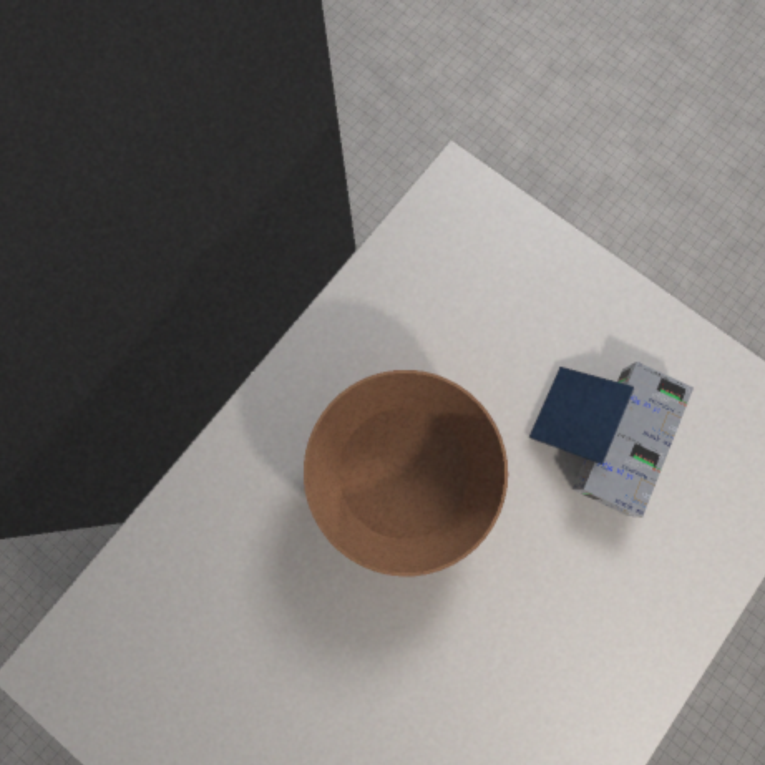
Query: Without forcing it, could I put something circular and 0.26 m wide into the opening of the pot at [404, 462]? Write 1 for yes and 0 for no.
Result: 0
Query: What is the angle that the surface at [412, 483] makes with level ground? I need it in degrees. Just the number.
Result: 0
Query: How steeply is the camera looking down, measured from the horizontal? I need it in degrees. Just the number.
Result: 79
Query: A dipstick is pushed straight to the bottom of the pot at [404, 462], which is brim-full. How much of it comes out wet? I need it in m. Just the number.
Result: 0.08
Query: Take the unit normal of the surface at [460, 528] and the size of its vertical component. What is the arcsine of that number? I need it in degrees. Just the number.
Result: 18
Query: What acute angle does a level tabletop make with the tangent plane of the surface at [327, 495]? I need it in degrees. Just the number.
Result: 73
